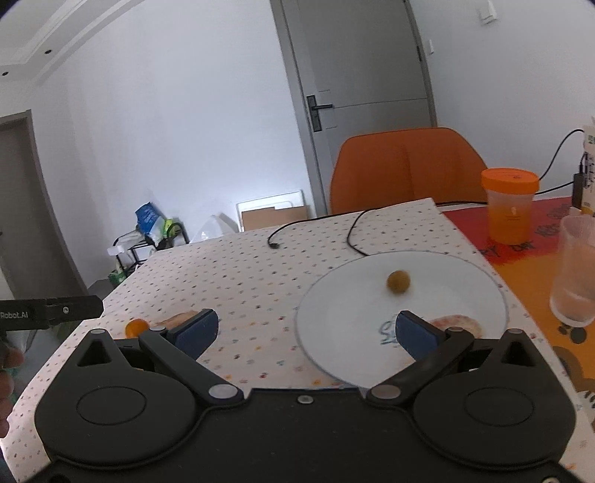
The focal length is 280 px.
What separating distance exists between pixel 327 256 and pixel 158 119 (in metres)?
1.854

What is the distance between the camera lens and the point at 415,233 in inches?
17.71

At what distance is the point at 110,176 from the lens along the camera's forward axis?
1.819m

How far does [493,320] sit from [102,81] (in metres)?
2.616

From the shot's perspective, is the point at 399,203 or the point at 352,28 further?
the point at 352,28

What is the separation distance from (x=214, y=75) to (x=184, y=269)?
61.68 inches

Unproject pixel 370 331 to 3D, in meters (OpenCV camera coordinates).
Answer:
(0.065, 0.086, 0.266)

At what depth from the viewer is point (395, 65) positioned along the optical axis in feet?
4.545

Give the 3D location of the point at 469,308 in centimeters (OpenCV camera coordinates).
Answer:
(16.6, 6.4, 24.2)

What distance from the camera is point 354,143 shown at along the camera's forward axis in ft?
2.443

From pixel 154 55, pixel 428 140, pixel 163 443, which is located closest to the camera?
pixel 163 443

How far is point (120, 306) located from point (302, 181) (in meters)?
1.485

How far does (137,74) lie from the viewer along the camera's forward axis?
4.856 ft

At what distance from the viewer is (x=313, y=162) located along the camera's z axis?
5.556 feet

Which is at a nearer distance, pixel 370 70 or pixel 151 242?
pixel 370 70

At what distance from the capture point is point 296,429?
45mm

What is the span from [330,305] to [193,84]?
185.5cm

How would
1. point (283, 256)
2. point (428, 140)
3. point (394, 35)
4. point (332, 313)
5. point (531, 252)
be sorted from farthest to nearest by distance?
point (394, 35), point (428, 140), point (283, 256), point (531, 252), point (332, 313)

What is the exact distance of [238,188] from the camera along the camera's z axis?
182.0 cm

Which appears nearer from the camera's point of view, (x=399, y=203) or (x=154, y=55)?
(x=399, y=203)

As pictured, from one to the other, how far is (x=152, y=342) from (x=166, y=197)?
2.095 m

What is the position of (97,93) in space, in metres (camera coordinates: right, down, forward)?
(-1.694, -1.247, 1.519)

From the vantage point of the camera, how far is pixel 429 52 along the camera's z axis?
4.081 ft
